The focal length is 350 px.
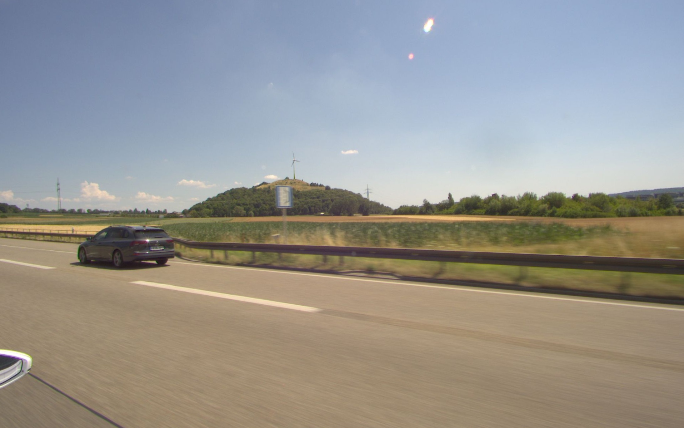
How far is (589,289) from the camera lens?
755cm

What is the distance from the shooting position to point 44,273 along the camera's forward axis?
10804mm

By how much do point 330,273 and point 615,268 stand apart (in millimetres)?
7081

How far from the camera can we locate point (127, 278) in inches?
389

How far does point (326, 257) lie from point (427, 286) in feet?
13.5

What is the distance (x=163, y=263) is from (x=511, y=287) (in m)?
12.4

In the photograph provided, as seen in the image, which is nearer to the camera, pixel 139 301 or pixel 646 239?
pixel 139 301

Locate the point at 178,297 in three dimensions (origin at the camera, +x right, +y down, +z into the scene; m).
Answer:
(-3.44, 1.68, 7.34)

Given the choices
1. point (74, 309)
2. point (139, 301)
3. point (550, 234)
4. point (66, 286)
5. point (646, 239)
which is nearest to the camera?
point (74, 309)

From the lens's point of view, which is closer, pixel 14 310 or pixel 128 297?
pixel 14 310

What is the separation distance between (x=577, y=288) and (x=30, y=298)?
1167 centimetres

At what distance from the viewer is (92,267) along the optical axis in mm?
12329

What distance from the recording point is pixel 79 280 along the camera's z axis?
9.52m

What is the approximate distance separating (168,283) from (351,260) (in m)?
5.47

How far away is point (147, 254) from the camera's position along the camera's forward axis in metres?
11.5

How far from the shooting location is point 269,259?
13060 millimetres

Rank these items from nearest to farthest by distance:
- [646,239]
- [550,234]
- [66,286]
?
[66,286] < [646,239] < [550,234]

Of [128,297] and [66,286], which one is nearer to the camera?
[128,297]

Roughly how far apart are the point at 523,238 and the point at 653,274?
40.6ft

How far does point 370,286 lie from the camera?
8756mm

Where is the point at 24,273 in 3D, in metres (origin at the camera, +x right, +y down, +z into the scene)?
(-9.91, 1.78, 10.93)

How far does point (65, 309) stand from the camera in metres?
6.32

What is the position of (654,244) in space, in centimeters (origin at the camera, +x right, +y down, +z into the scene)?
(965, 89, 1079)
